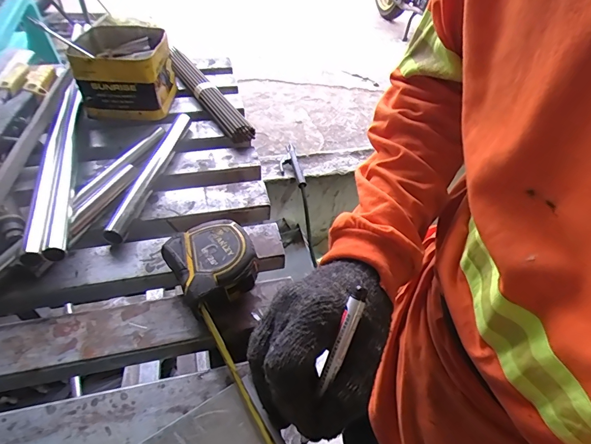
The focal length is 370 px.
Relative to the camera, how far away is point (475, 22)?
241mm

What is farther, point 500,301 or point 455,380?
point 455,380

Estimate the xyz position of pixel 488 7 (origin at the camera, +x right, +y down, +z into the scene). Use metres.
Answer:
(0.119, -0.133, 0.230)

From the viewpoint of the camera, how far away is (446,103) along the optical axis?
1.101 feet

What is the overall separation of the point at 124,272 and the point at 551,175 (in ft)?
1.157

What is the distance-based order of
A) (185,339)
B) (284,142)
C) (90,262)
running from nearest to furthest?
1. (185,339)
2. (90,262)
3. (284,142)

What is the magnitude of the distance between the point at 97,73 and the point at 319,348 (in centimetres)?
46.6

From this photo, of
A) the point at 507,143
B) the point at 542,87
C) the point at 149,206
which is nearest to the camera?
the point at 542,87

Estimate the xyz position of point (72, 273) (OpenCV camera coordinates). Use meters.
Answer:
(-0.215, 0.050, 0.360)

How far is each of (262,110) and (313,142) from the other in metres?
0.359

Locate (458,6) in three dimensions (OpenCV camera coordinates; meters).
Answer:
(0.132, -0.175, 0.302)

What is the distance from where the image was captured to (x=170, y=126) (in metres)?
0.517

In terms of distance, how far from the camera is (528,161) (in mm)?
210

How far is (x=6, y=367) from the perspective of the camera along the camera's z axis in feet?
0.964

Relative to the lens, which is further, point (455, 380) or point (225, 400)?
point (455, 380)

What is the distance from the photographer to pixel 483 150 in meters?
0.247

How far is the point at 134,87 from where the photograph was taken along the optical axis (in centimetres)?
51.2

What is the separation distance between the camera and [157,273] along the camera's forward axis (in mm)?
366

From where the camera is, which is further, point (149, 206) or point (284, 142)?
point (284, 142)

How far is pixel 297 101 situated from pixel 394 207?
1.657 metres

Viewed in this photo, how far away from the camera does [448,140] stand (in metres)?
0.338

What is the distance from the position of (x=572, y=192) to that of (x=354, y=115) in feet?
5.649

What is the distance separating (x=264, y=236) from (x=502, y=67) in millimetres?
265
